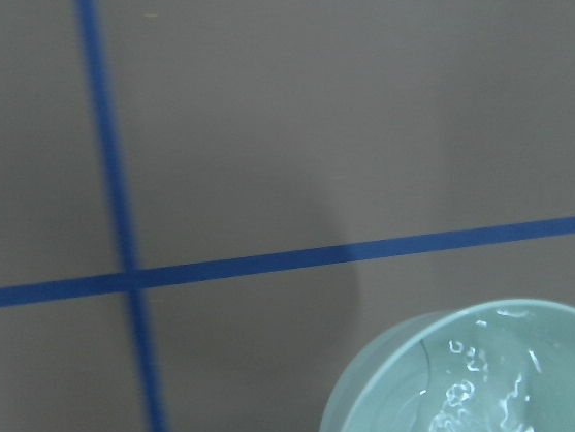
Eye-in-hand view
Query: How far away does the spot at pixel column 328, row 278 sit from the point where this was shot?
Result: ~26.9 centimeters
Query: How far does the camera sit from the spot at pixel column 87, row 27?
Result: ~25.1 centimeters
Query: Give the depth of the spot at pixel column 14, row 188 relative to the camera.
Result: ~24.8 centimeters
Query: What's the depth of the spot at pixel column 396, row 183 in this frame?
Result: ~27.3 centimeters
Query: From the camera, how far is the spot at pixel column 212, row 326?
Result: ~26.2 centimeters
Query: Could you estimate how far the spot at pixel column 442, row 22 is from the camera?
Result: ~27.5 centimeters
